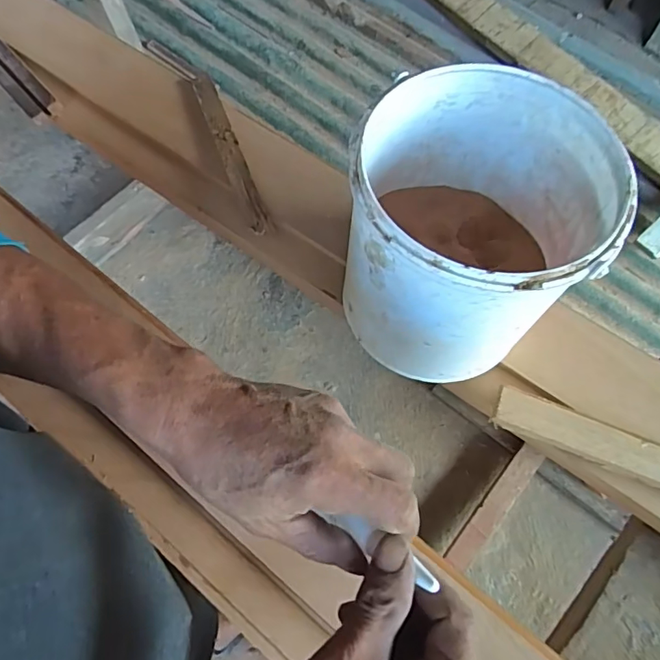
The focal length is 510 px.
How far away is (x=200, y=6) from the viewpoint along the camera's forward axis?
1608mm

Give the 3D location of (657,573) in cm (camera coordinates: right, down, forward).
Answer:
(29.0, 21.5, 45.0)

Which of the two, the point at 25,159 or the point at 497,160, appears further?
the point at 25,159

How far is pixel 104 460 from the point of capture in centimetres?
43.6

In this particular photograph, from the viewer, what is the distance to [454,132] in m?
0.416

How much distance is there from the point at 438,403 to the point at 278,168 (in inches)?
38.04

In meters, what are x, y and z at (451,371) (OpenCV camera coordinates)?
(0.106, 0.036, 0.444)

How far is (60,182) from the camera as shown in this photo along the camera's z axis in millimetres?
1662

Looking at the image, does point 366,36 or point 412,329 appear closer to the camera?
point 412,329

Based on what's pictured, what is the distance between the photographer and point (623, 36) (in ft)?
6.851

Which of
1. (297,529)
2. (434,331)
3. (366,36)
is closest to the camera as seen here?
(297,529)

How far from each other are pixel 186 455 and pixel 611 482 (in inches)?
14.78

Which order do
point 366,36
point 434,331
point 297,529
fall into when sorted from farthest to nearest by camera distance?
point 366,36
point 434,331
point 297,529

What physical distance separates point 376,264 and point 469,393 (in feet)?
0.616

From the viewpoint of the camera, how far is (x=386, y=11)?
1577 mm

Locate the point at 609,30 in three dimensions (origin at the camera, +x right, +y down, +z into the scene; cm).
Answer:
(116.1, -124.2, 210.6)

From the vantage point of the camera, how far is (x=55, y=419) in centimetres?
44.3

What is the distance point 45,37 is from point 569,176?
25.07 inches

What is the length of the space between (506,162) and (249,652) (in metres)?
1.101

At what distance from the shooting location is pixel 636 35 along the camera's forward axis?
82.60 inches

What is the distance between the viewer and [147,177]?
58.2 centimetres

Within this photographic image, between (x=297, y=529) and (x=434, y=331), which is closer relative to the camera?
(x=297, y=529)

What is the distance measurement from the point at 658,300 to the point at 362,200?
49.88 inches
